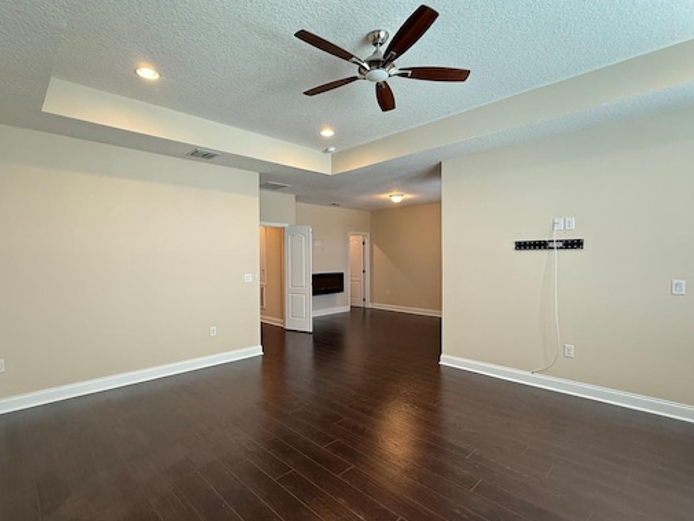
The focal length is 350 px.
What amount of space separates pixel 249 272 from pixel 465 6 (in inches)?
161

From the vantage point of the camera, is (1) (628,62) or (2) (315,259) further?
(2) (315,259)

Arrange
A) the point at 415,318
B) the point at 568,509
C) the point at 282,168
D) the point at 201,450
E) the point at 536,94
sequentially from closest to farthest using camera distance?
the point at 568,509 < the point at 201,450 < the point at 536,94 < the point at 282,168 < the point at 415,318

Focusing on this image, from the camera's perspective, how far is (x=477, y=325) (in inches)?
179

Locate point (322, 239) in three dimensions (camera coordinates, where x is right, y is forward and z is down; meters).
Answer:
(-0.65, 8.92, -0.51)

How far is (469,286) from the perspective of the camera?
4615 mm

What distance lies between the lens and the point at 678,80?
9.24ft

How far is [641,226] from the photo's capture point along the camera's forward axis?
3461 millimetres

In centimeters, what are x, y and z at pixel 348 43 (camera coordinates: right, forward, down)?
(0, 257, -155)

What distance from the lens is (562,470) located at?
2469mm

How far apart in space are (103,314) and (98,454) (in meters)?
1.72

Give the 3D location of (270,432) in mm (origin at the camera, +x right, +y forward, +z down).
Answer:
(-655, 2933, 1443)

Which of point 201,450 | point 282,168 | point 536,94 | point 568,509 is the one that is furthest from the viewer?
point 282,168

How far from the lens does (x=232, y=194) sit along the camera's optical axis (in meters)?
4.98

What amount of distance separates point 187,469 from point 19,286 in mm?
2541

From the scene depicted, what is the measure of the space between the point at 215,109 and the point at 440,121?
2497mm

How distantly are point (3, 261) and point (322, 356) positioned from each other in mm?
3797

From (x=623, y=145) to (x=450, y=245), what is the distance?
2005 millimetres

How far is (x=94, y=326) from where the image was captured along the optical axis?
372 cm

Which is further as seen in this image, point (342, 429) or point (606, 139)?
point (606, 139)

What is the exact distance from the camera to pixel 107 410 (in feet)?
10.8

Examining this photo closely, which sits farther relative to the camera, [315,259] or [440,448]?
[315,259]

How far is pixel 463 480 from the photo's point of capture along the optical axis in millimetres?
2328
